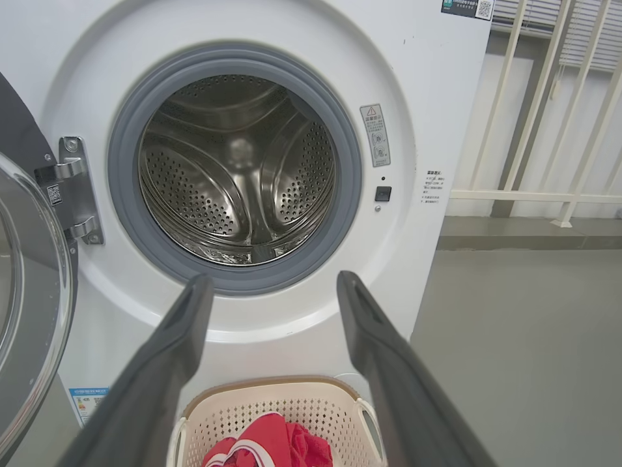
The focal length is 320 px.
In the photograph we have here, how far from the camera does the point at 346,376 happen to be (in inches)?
22.72

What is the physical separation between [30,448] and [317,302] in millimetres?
596

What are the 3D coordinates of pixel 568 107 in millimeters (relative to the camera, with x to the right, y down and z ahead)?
(1176, -573, 1514)

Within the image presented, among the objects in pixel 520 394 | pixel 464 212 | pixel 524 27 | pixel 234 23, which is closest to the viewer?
pixel 234 23

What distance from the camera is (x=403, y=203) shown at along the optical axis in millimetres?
482

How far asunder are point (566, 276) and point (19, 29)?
1.723 metres

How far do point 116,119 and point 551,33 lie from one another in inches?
69.67

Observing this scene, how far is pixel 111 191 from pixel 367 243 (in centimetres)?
37.2

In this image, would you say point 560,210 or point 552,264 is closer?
point 552,264

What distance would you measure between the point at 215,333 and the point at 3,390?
0.918 ft

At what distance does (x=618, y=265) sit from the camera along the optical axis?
146.4 cm

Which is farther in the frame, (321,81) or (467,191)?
(467,191)

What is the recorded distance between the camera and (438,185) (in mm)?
468

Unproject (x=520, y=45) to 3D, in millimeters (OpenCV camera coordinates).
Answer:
(934, -835, 1479)

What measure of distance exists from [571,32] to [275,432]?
1874mm

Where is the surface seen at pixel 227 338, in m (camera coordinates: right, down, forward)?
(-0.136, 0.173, 0.506)

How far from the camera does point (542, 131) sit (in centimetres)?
162.5

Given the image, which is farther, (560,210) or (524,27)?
(560,210)

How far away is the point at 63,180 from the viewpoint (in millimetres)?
344

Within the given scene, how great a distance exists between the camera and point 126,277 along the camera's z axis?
446mm

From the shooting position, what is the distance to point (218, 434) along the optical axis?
0.528m

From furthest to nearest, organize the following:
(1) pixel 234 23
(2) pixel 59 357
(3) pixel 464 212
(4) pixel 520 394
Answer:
(3) pixel 464 212 → (4) pixel 520 394 → (1) pixel 234 23 → (2) pixel 59 357

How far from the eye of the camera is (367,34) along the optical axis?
37.7cm
